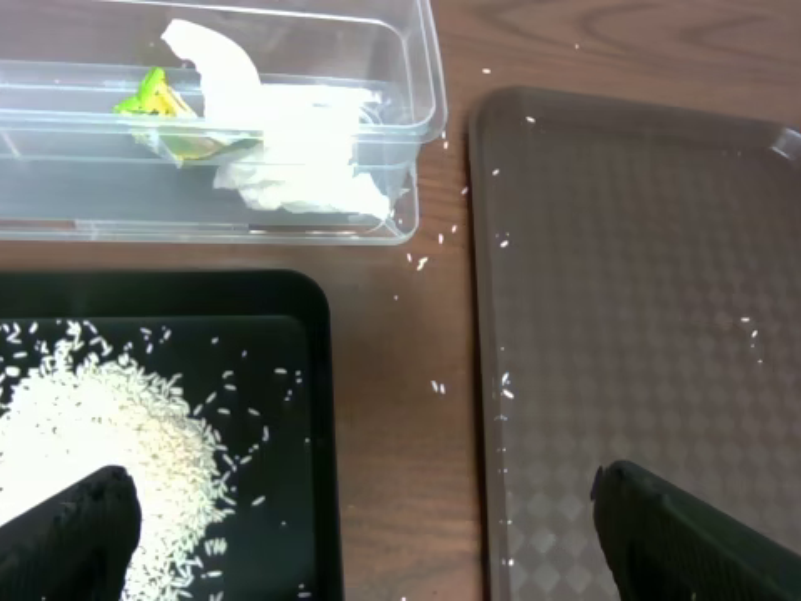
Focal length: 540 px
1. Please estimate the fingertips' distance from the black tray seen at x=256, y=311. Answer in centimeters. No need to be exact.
24
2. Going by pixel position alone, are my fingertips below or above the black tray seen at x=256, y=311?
below
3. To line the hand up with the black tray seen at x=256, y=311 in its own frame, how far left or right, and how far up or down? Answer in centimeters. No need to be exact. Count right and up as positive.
(-6, -8)
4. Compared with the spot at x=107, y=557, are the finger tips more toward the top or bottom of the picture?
top
